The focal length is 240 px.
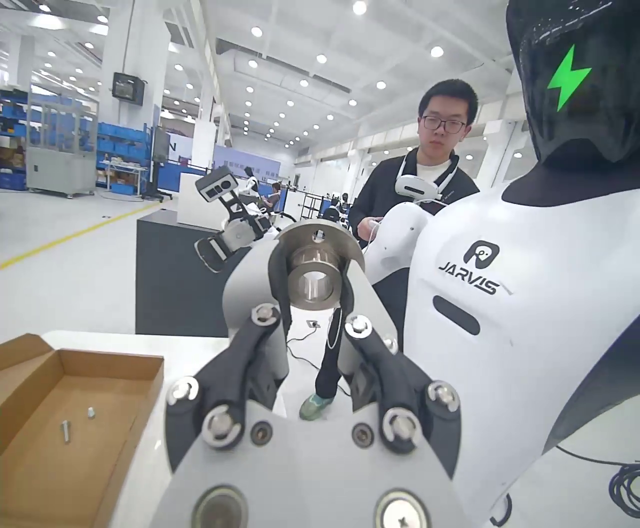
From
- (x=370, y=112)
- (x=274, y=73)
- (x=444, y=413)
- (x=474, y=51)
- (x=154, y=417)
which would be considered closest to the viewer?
(x=444, y=413)

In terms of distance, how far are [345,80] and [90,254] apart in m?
6.017

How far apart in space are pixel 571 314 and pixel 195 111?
8192mm

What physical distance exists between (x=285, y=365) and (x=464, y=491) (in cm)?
38.3

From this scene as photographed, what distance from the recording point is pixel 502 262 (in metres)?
0.231

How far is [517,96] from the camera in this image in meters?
3.639

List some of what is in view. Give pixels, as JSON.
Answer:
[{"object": "person", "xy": [430, 165]}]

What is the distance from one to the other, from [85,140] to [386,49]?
5.853m

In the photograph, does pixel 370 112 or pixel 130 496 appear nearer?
pixel 130 496

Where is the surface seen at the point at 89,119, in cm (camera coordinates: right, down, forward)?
(-414.9, -276.7, 410.3)

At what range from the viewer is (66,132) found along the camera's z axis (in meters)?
3.957

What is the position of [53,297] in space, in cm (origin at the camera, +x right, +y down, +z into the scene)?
(-204.1, 23.5, 174.4)

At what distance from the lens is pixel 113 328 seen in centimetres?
164.2

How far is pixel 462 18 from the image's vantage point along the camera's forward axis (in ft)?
9.702

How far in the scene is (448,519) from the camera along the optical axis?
44 mm

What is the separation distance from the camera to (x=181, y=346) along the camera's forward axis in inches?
25.52

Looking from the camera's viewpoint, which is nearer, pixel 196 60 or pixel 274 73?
pixel 196 60

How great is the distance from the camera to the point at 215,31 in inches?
181.75
